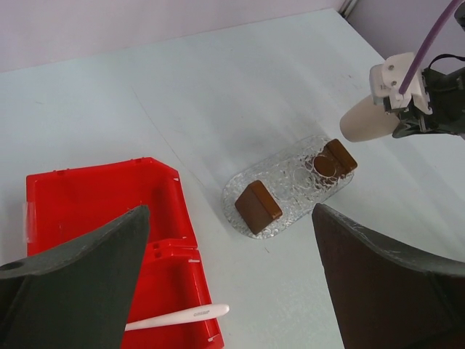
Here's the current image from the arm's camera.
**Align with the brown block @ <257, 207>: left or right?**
Measured against the claw, the brown block @ <257, 207> lies right.

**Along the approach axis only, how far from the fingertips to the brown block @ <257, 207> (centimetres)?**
The axial distance from the jaws to the brown block @ <257, 207> is 13 cm.

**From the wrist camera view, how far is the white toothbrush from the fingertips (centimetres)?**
From the fingertips, the distance to the white toothbrush comes to 22 cm.

